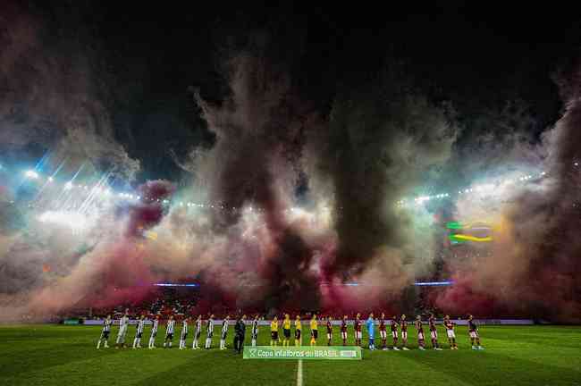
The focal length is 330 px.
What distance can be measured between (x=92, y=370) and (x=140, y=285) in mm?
50371

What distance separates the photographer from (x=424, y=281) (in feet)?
202

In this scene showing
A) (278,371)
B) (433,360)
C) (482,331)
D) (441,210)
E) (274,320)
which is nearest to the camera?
(278,371)

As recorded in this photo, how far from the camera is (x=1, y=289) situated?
144ft

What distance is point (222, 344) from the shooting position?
21578 mm

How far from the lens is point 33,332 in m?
32.6

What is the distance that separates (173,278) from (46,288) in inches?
865

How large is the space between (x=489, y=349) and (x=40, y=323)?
56159mm

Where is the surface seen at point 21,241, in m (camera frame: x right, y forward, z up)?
(-35.48, 43.91, -6.44)

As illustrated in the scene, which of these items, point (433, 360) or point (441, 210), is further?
point (441, 210)

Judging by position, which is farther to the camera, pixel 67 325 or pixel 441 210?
pixel 441 210

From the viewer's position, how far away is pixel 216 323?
1825 inches

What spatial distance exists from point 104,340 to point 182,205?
3110cm

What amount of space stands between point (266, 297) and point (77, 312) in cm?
3035

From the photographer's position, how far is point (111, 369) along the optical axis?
1435 centimetres

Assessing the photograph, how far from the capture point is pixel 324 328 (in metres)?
41.3

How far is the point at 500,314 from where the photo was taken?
51.1 m

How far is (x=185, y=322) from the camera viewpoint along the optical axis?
22.0m

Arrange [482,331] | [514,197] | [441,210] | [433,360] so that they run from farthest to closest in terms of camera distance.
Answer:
[441,210] → [514,197] → [482,331] → [433,360]

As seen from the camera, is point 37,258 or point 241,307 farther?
point 241,307

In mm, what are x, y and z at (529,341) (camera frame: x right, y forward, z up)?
(18907, 26281, -11769)

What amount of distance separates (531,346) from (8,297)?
59443 mm

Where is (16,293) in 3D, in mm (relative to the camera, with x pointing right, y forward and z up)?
(-37429, 45406, -13738)
